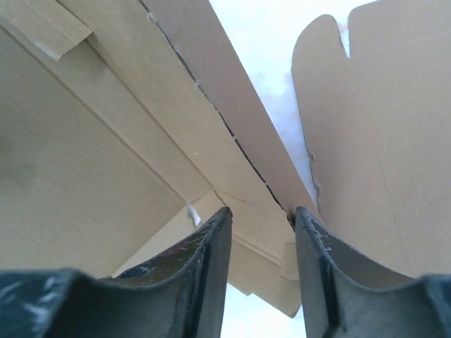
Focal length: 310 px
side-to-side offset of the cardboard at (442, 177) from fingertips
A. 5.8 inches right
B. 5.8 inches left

A

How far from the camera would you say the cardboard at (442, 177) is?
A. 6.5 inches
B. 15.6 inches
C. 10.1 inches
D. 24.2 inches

C

